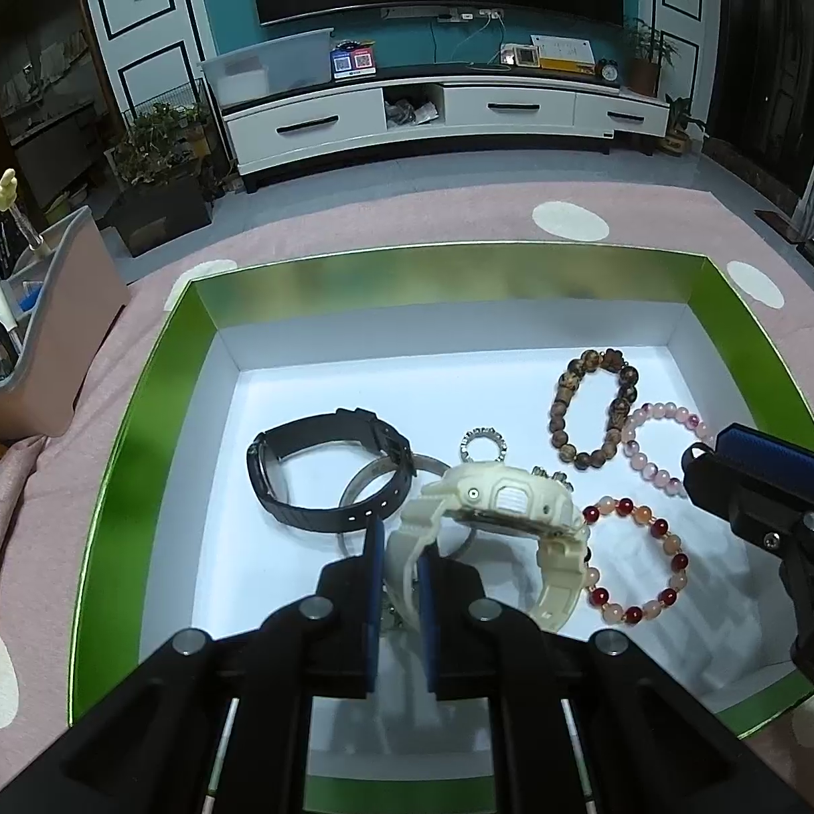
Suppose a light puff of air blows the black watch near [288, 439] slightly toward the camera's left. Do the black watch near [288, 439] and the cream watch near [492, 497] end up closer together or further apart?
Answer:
Further apart.
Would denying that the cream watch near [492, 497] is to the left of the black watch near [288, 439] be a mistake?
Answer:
No.
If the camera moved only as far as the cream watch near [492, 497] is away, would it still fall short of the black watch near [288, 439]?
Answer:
Yes.
